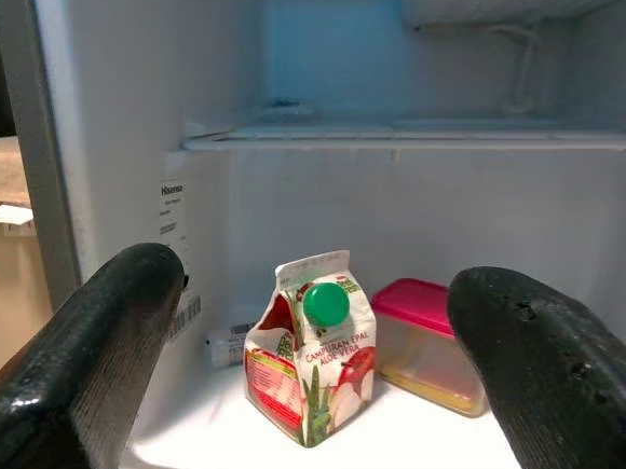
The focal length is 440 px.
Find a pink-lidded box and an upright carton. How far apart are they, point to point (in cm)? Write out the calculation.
Pink-lidded box: pixel (437, 344), depth: about 29.8 cm
Upright carton: pixel (311, 346), depth: about 27.7 cm
Difference across the image: about 8.9 cm
Depth difference = 29.8 - 27.7 = 2.1 cm
Straight-line distance = sqrt(difference across the image^2 + depth difference^2) = sqrt(8.9^2 + 2.1^2) = 9.1 cm
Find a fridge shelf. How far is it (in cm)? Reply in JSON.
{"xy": [389, 459], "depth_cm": 27.0}
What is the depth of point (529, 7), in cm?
37.9
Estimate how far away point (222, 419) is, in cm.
30.8
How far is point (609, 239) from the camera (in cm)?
34.8
